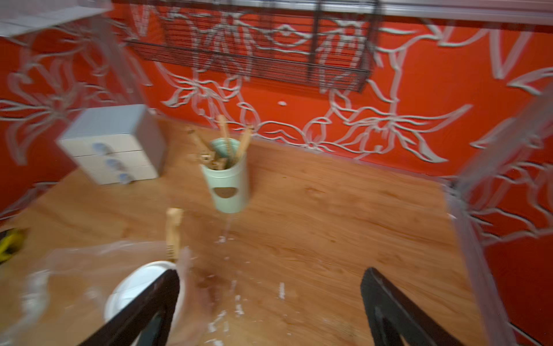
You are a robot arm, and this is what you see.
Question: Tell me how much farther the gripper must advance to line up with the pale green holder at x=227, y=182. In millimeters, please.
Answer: 311 mm

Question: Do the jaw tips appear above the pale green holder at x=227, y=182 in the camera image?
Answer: no

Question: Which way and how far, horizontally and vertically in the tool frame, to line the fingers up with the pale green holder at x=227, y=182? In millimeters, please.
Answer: left: 99 mm and down: 129 mm

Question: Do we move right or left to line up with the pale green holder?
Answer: left

